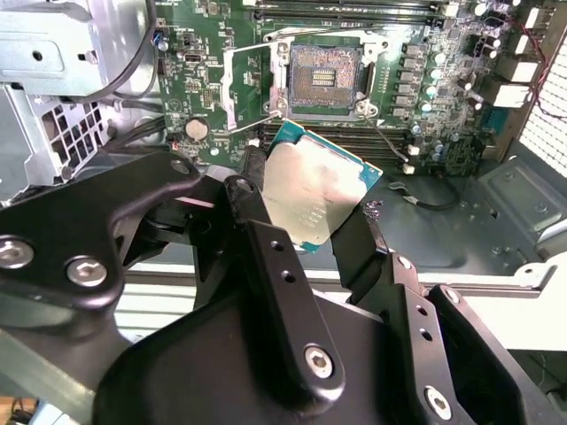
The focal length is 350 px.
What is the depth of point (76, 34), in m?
0.209
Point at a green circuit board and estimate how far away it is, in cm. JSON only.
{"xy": [410, 81], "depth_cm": 29.8}
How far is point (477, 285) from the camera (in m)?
0.231
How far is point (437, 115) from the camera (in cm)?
31.6
